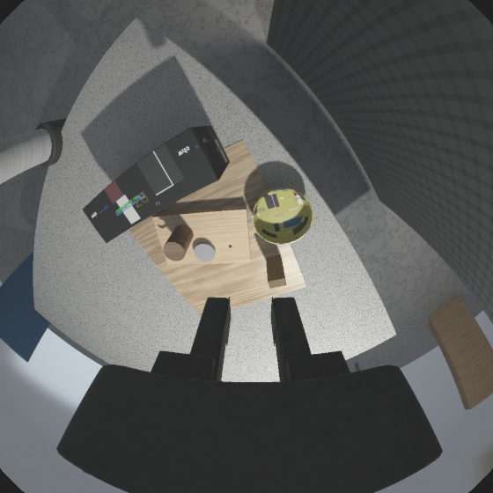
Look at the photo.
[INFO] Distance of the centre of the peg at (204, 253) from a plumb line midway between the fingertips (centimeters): 11.8
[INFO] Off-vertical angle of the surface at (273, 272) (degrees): 0
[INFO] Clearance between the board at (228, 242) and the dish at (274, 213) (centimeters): 0.9
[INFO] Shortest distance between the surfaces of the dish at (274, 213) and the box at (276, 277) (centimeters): 4.1
